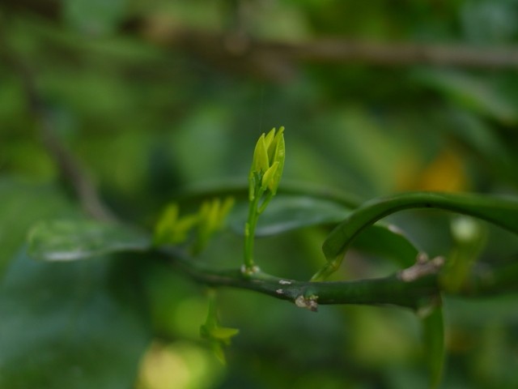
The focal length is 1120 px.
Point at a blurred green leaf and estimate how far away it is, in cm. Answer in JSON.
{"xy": [82, 239], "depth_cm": 27.8}
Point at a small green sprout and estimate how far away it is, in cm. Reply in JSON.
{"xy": [262, 185], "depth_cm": 22.6}
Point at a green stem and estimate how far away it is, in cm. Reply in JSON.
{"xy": [251, 231], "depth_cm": 23.1}
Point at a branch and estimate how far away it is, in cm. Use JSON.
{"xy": [315, 289], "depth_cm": 22.1}
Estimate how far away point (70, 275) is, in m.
0.31
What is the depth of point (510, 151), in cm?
40.0
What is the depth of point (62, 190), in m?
0.36
